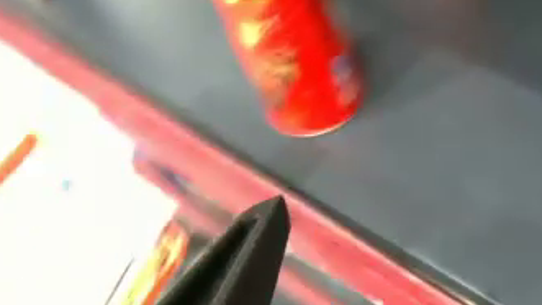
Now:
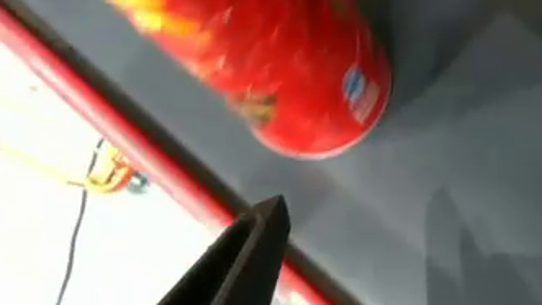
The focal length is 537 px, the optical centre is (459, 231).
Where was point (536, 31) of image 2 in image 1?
[459, 52]
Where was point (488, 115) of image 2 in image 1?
[431, 101]
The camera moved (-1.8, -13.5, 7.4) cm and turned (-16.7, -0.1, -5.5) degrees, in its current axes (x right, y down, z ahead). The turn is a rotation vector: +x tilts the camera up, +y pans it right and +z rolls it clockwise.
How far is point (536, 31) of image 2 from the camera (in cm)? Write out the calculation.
Match in image 1: (459, 52)
Lens distortion: small
Corrected for the turn = (459, 52) rotated by (16.7, 0.1, 5.5) degrees = (488, -146)
Disparity in y = -146 - 31 = -177 px
Pixels from centre = -146 - 231 = -377 px
Depth = (focal length · move down - pixels from centre · move ahead) / disparity = (537 · (-13.5) - (-377) · 7.4) / (-177) = (-7249.5 - (-2789.8)) / (-177) = -4459.7 / (-177) = 25.2 cm
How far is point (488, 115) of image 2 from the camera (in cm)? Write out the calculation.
Match in image 1: (431, 101)
Lens distortion: small
Corrected for the turn = (431, 101) rotated by (16.7, 0.1, 5.5) degrees = (451, -85)
Disparity in y = -85 - 115 = -200 px
Pixels from centre = -85 - 231 = -316 px
Depth = (focal length · move down - pixels from centre · move ahead) / disparity = (537 · (-13.5) - (-316) · 7.4) / (-200) = (-7249.5 - (-2338.4)) / (-200) = -4911.1 / (-200) = 24.6 cm
